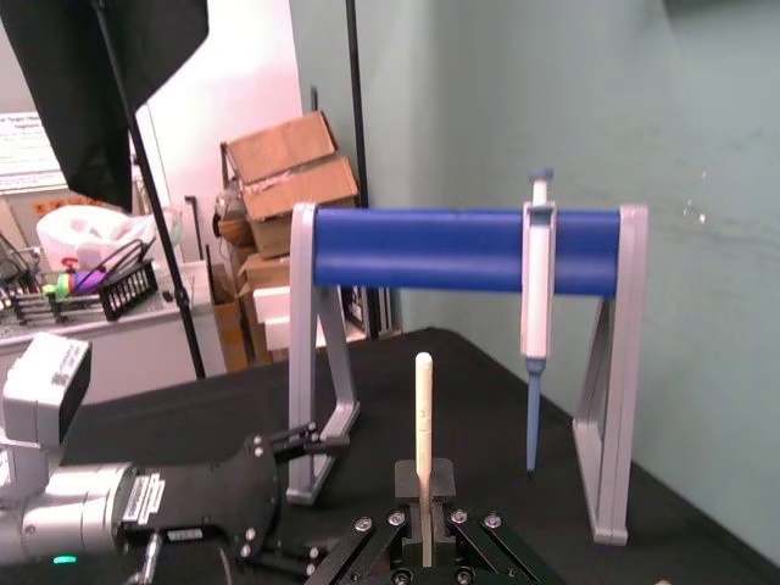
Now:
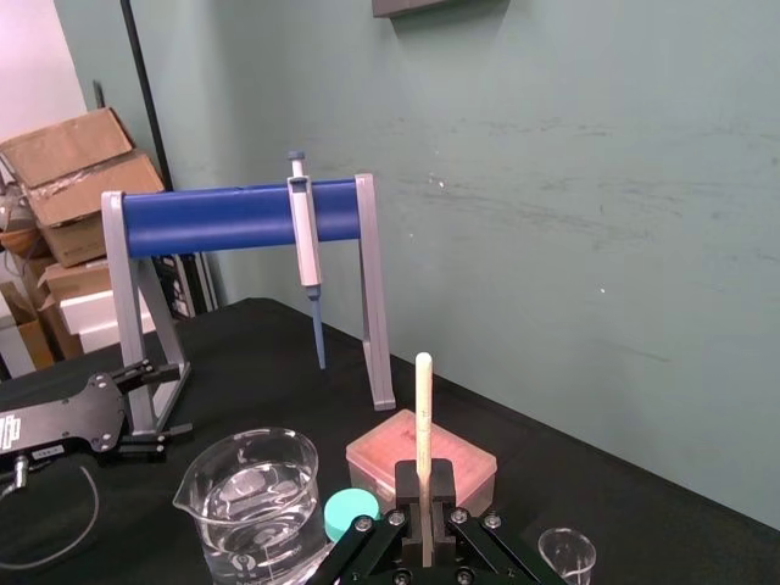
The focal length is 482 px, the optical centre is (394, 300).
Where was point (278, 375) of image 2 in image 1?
[460, 444]
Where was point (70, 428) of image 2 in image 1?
[212, 509]
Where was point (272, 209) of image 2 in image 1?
[495, 243]
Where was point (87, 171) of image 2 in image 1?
[293, 170]
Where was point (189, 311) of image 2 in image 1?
[363, 316]
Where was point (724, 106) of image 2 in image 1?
out of view
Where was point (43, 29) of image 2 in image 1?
[279, 42]
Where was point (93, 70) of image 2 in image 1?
[312, 75]
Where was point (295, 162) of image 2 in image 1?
[538, 183]
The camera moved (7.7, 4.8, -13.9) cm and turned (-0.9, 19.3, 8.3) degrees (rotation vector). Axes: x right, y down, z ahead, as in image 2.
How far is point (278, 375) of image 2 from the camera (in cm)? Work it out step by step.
In image 1: (460, 444)
Lens distortion: small
With the camera's turn undone = (460, 444) rotated by (0.9, -19.3, -8.3) degrees = (316, 437)
Shift in y = 437 − 375 = 62 px
Pixels from centre = 437 − 300 = 137 px
Depth = (focal length × move down − pixels from centre × move ahead) / shift = (482 × 4.8 − 137 × (-13.9)) / 62 = (2313.6 − (-1904.3)) / 62 = 4217.9 / 62 = 68.0 cm
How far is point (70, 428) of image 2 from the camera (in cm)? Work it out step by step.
In image 1: (212, 509)
Lens distortion: small
With the camera's turn undone = (212, 509) rotated by (0.9, -19.3, -8.3) degrees = (35, 584)
Shift in y = 584 − 428 = 156 px
Pixels from centre = 584 − 300 = 284 px
Depth = (focal length × move down − pixels from centre × move ahead) / shift = (482 × 4.8 − 284 × (-13.9)) / 156 = (2313.6 − (-3947.6)) / 156 = 6261.2 / 156 = 40.1 cm
